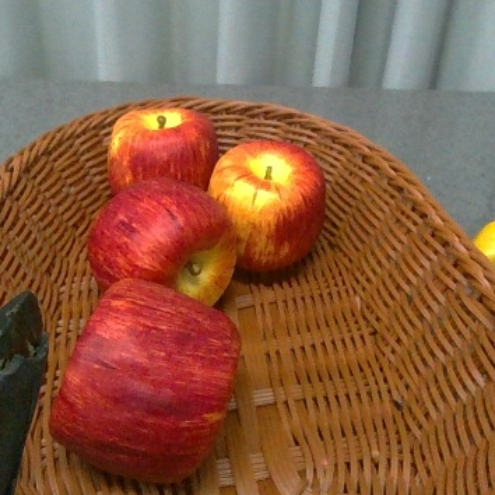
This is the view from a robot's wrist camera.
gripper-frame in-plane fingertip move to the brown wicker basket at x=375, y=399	6.4 cm right, then 14.1 cm down
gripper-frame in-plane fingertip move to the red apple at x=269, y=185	2.0 cm right, then 7.8 cm down
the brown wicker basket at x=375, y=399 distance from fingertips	17.9 cm
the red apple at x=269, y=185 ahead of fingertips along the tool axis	17.3 cm
